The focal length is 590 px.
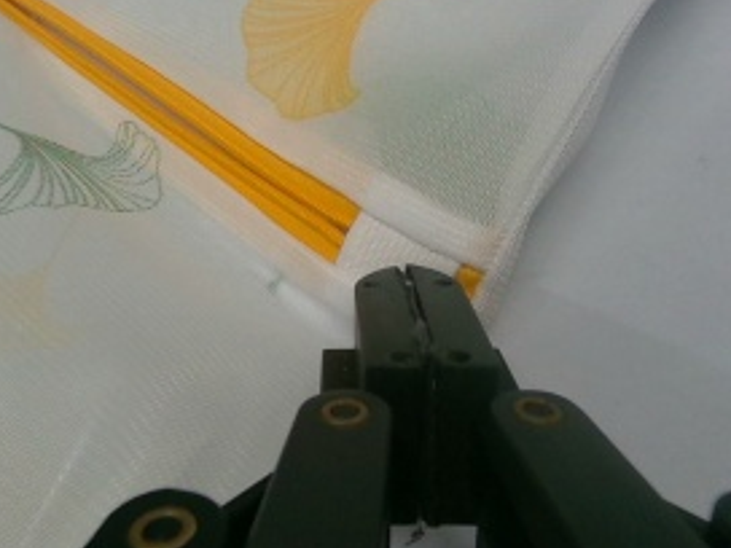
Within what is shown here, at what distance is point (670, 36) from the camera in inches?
4.45

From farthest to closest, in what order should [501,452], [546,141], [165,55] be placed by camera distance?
1. [165,55]
2. [546,141]
3. [501,452]

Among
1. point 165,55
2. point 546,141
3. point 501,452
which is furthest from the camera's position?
point 165,55

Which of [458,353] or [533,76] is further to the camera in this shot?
[533,76]

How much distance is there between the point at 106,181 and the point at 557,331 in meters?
0.107

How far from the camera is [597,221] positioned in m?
0.105

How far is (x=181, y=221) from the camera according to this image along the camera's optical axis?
12.2 centimetres

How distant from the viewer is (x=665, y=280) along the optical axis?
0.325 feet

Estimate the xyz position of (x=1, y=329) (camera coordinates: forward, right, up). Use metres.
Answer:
(0.133, -0.085, -0.013)

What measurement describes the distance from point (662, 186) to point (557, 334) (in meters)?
0.032

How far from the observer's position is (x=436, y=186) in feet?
0.340

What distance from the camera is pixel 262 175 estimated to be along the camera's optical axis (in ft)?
0.388

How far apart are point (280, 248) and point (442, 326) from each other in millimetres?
43

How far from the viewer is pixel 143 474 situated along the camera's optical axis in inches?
4.07

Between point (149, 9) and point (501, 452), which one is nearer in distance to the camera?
point (501, 452)

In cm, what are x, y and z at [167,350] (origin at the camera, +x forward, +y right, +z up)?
(11.0, -3.8, -1.5)

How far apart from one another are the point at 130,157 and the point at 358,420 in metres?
0.102

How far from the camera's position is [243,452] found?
9.9 centimetres

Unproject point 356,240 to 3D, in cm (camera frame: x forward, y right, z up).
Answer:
(10.5, -0.2, 0.6)

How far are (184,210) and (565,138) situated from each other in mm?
77

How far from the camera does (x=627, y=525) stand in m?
0.050

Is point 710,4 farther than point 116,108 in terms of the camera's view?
No

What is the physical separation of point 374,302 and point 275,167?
0.046 meters
